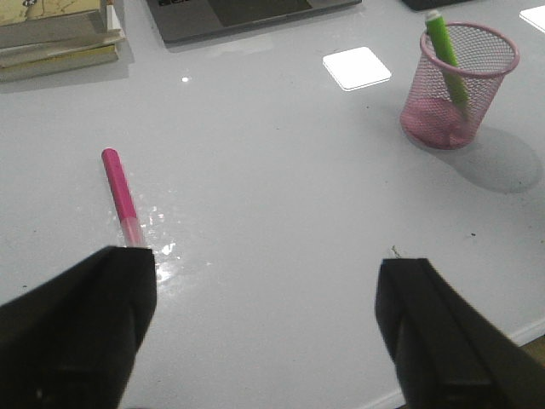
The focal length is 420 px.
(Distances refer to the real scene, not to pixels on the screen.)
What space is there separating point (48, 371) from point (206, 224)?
0.317 metres

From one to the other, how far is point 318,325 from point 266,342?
0.139 ft

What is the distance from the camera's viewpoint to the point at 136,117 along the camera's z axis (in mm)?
479

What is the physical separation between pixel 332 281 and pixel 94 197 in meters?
0.240

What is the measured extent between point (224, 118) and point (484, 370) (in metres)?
0.430

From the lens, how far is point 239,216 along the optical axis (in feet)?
1.286

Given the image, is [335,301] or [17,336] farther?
[335,301]

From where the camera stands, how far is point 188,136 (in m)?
0.459

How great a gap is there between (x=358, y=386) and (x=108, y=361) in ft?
0.873

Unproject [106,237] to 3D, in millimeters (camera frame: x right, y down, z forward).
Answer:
(-150, 46, 377)

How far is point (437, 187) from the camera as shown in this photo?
41.4 centimetres

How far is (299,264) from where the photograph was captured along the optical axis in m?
0.360

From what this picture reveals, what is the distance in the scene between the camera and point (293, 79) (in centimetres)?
52.2

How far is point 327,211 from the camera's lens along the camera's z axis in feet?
1.295

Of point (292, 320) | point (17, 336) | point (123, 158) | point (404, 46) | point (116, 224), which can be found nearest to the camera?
point (17, 336)

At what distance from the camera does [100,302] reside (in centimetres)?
8.7

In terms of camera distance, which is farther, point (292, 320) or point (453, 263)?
point (453, 263)

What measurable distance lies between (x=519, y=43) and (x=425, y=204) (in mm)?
332

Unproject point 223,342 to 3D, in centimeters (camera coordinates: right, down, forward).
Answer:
(-3.8, 11.9, 31.8)

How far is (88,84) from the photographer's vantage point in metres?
0.515

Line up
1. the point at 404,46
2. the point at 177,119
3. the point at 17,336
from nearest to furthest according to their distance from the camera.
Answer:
the point at 17,336
the point at 177,119
the point at 404,46

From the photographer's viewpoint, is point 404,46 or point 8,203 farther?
point 404,46

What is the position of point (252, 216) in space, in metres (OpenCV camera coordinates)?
(-0.020, 0.029, 0.392)
